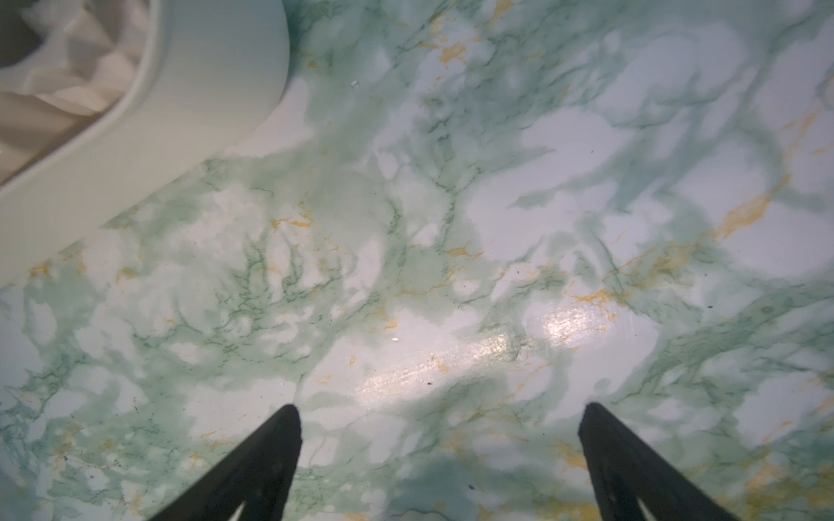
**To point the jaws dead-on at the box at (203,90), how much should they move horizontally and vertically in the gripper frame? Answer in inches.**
left: 3.3in / up: 3.6in

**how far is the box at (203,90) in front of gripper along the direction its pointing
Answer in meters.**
0.058m

